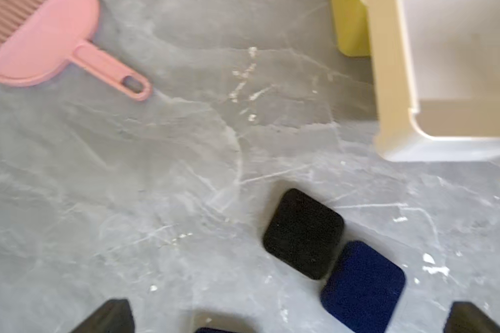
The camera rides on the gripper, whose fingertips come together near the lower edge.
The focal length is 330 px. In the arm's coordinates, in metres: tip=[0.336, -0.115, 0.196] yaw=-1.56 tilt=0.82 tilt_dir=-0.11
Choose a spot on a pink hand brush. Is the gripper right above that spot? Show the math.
Pink hand brush: at (24, 25)
Going straight down, the gripper lands at: (255, 279)
Offset right in the picture ≈ -0.221 m
Offset up in the picture ≈ 0.209 m
Picture right, in the arm's axes = (cos(yaw), sin(yaw)) = (cos(-1.56), sin(-1.56)) = (0.011, -1.000)
Picture up, in the arm's axes = (-sin(yaw), cos(yaw)) = (1.000, 0.011)
Move = offset right · picture right + offset up · picture up = -0.221 · (0.011, -1.000) + 0.209 · (1.000, 0.011) = (0.207, 0.223) m
Target = tip + move = (0.336, -0.115) + (0.207, 0.223) = (0.543, 0.108) m
Length of the move = √(0.207² + 0.223²) = 0.304 m
Lined up (within 0.02 m)? 0.304 ≥ 0.02, so no
